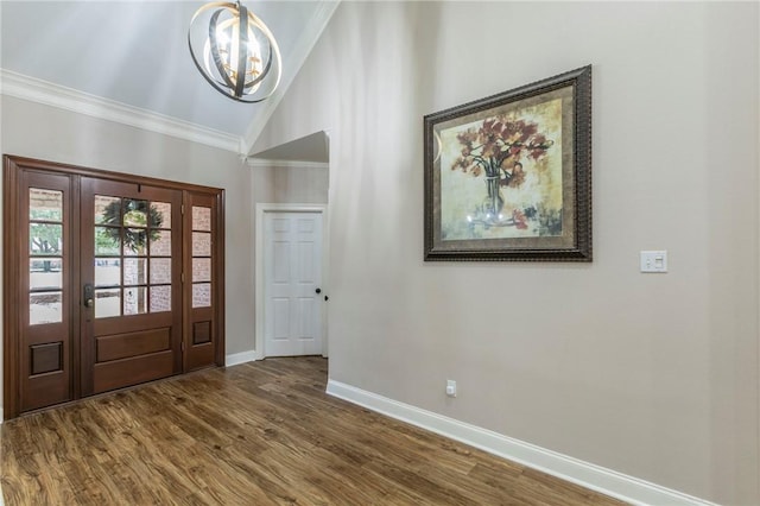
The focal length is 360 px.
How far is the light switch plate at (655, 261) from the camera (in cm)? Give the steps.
Edge pixels: (639, 261), (667, 261)
Real size: about 15.1 cm
Size in pixels = 667 - 639 = 28 px
Depth = focal length * real size / size in pixels = 360 * 15.1 / 28 = 194.1 cm
